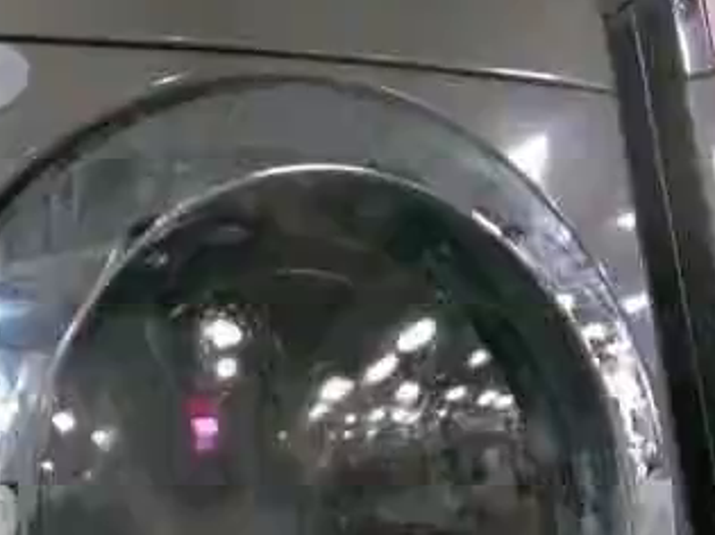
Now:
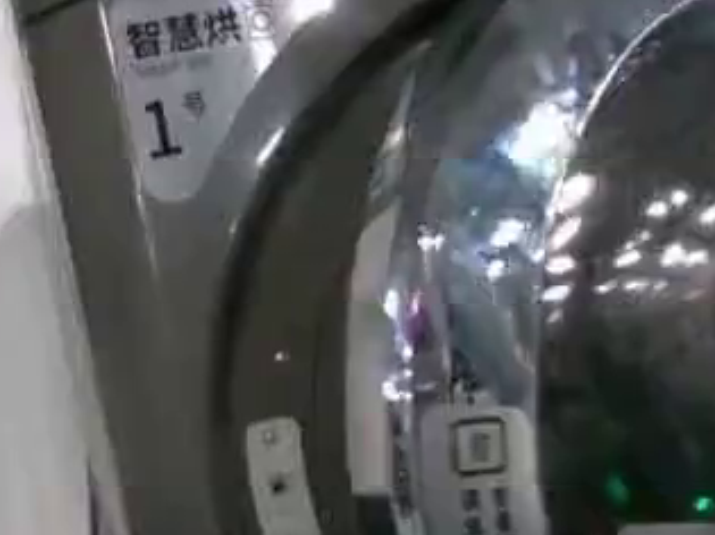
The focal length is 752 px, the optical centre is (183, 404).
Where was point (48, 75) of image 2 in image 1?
out of view
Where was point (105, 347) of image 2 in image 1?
out of view
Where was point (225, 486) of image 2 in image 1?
out of view
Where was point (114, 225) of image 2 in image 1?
out of view
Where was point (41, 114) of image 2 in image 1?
out of view
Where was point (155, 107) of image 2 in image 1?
out of view
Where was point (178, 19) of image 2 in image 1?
out of view
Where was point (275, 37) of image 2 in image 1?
out of view
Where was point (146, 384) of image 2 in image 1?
out of view
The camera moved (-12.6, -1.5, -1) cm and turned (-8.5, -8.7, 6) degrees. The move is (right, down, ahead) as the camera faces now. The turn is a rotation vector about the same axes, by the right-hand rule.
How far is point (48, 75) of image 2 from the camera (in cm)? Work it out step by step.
In image 1: out of view, so can't triangulate
Depth ≈ 43.6 cm
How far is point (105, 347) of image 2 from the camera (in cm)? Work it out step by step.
In image 1: out of view, so can't triangulate
Depth ≈ 44.4 cm
